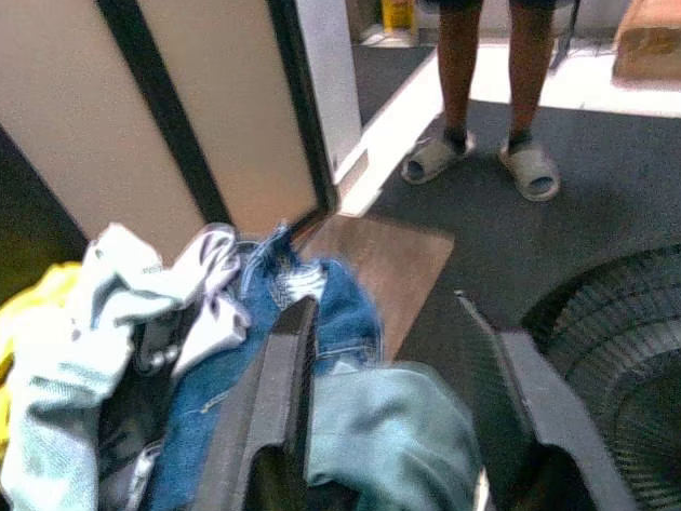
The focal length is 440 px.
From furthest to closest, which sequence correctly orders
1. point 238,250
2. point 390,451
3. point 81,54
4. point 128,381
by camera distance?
point 81,54 > point 238,250 > point 128,381 > point 390,451

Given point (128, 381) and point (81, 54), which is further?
point (81, 54)

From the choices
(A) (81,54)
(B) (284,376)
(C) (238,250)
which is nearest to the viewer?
(B) (284,376)

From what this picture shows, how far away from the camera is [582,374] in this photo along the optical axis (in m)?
0.35

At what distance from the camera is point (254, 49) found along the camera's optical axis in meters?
0.88

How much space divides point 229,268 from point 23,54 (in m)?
0.55

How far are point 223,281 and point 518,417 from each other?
21.7cm

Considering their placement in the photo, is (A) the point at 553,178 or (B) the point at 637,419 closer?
(B) the point at 637,419

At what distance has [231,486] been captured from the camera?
0.06 metres

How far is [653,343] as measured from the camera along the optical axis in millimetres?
312

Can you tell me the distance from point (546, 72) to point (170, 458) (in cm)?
118.2

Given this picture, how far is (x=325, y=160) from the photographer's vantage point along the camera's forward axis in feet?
3.71

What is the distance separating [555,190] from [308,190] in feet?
2.11

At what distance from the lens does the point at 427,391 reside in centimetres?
20.2

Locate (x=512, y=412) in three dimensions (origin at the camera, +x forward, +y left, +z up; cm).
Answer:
(7.5, -3.0, -2.7)

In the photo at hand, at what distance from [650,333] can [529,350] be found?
29.7cm

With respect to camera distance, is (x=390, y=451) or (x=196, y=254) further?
(x=196, y=254)

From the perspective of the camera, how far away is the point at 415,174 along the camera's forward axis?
1.28 m

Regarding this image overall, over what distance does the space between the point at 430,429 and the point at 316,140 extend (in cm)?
96.2

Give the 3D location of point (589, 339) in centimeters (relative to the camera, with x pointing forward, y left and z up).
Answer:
(34.0, -19.5, -6.6)

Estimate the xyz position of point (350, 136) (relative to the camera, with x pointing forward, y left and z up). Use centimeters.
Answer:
(121.6, -2.8, 33.0)

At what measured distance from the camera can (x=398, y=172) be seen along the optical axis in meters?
1.33

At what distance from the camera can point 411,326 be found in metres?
0.93
